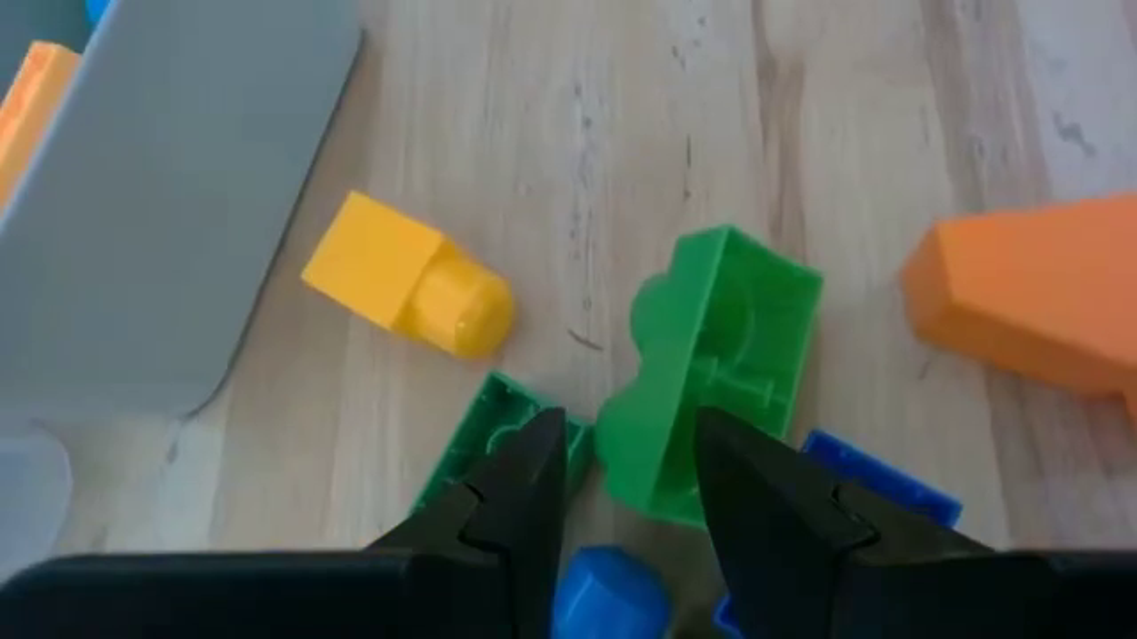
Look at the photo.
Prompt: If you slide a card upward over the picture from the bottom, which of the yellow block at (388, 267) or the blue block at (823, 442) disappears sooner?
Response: The blue block.

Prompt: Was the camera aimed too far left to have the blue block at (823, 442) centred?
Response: Yes.

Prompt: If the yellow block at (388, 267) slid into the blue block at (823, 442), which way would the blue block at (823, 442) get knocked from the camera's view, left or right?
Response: Right.

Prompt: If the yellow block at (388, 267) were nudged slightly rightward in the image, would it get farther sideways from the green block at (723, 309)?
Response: No.

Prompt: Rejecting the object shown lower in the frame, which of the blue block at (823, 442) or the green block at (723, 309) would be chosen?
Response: The green block.

